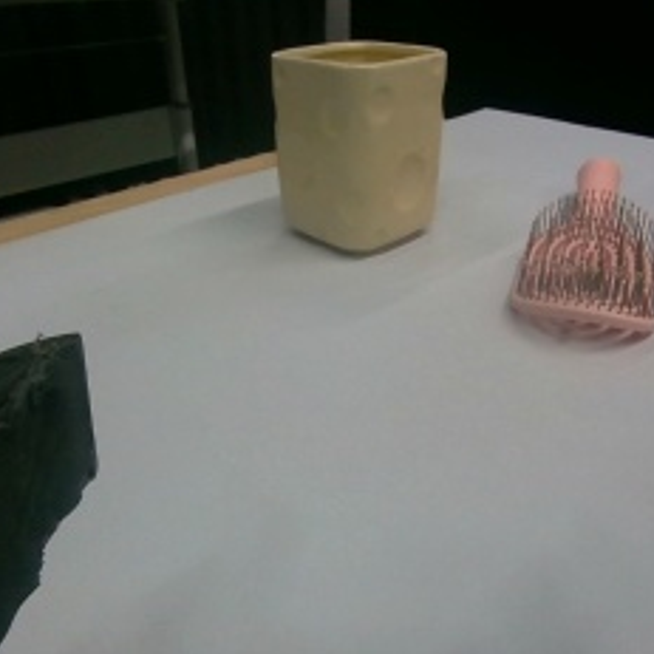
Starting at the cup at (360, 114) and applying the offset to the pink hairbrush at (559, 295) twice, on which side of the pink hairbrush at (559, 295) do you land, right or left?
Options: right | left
right
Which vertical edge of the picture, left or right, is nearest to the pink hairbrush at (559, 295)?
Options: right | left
right
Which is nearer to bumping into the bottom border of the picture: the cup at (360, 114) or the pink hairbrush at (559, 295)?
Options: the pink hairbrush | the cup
the pink hairbrush
